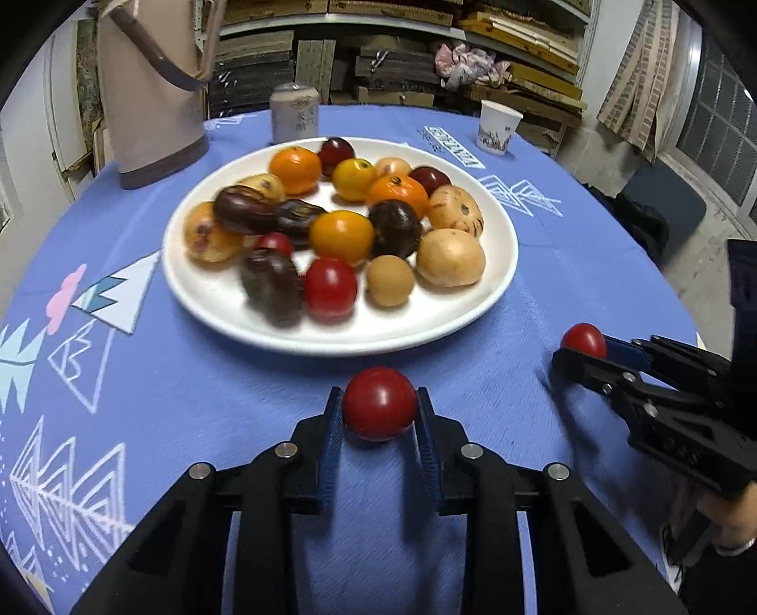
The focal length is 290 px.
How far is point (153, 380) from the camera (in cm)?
13.2
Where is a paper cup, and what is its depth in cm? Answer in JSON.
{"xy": [497, 125], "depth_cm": 35.9}
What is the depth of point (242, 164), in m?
0.222
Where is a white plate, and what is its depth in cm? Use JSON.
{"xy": [214, 295], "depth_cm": 15.2}
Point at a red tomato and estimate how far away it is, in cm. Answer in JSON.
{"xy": [379, 404], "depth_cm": 10.8}
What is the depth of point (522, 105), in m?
0.984
